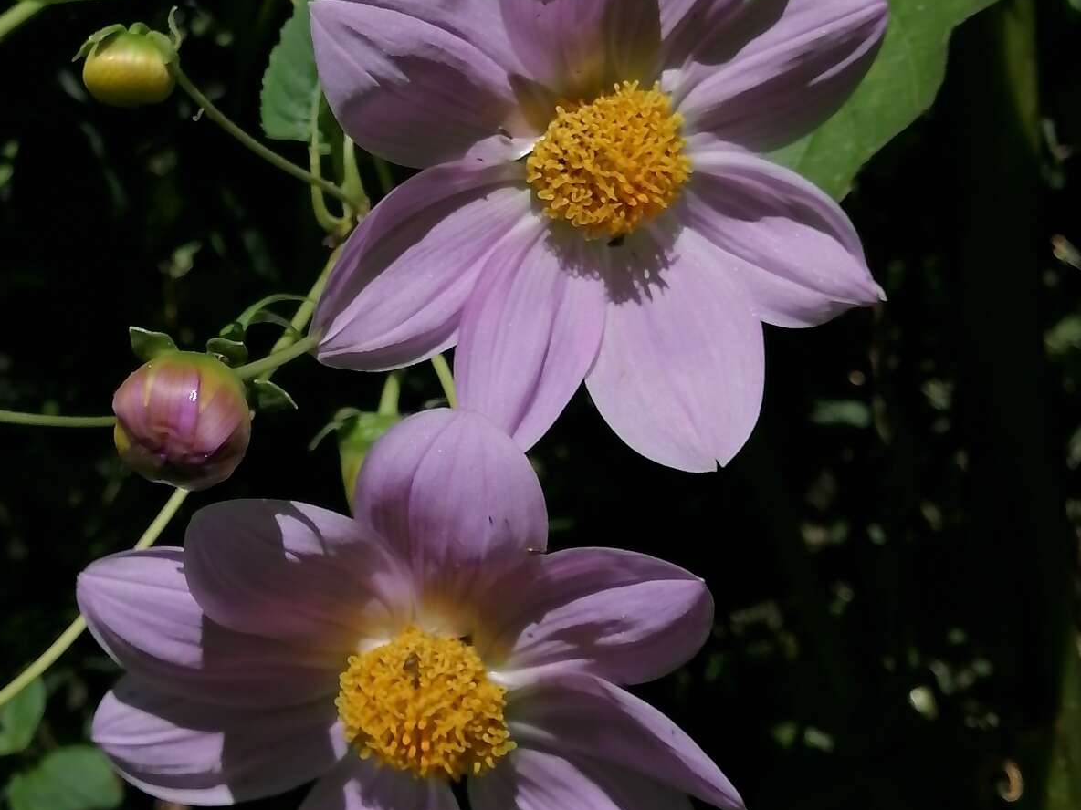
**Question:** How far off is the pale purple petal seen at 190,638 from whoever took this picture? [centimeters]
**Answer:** 31.3

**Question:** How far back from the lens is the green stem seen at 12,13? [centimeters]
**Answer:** 36.7

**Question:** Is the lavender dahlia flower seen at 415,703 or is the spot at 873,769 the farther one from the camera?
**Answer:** spot at 873,769

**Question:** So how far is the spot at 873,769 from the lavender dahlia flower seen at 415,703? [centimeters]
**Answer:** 13.7

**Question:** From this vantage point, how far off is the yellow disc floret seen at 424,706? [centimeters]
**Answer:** 32.0

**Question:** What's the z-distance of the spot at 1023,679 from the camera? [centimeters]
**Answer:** 35.6

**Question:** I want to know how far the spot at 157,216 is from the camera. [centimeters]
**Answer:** 45.8

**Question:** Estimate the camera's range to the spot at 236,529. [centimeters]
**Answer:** 29.6

